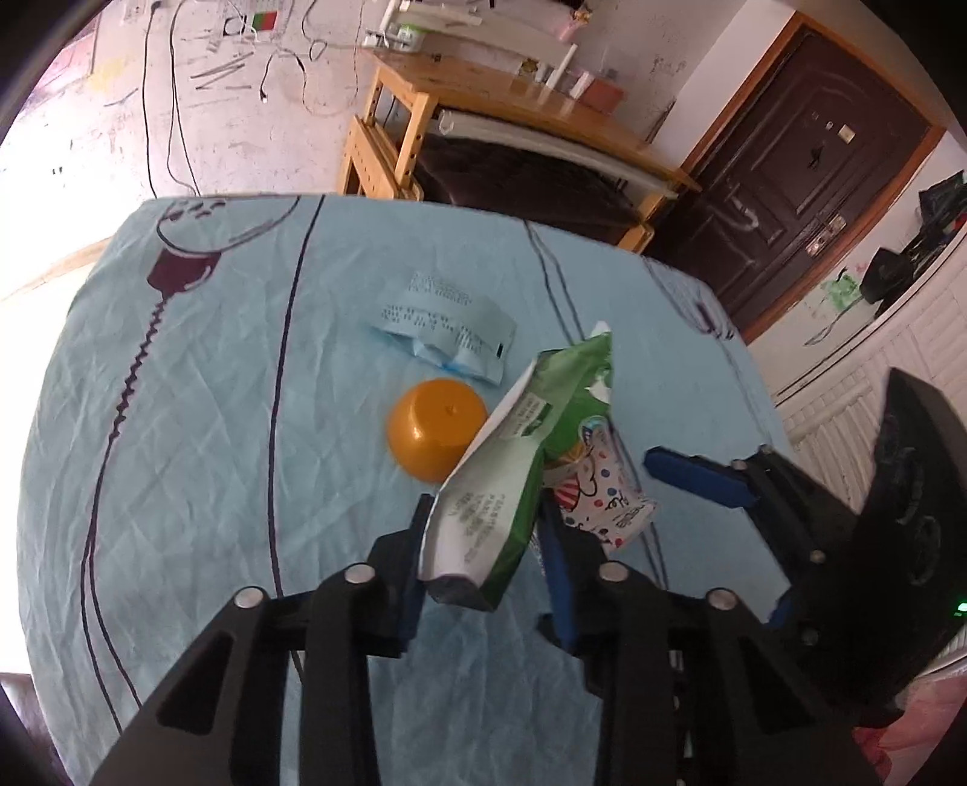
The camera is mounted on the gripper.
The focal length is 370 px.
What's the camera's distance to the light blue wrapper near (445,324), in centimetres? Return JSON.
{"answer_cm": 17.5}
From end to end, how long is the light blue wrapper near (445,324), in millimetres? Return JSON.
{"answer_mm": 69}
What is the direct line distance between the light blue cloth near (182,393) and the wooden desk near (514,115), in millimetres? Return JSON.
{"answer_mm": 892}
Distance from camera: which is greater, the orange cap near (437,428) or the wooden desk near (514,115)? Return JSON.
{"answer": "wooden desk"}
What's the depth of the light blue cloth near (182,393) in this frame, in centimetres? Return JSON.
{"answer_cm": 11.9}
